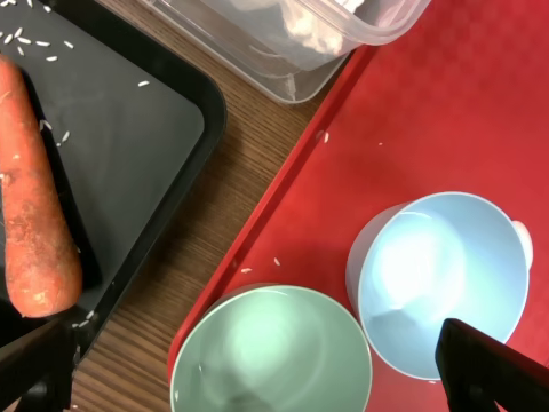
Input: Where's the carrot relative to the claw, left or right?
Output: left
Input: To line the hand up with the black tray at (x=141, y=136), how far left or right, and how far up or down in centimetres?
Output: 7.5 cm to the left, 0.9 cm up
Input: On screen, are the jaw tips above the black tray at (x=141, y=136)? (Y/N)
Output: N
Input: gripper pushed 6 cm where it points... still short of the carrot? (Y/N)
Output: Y
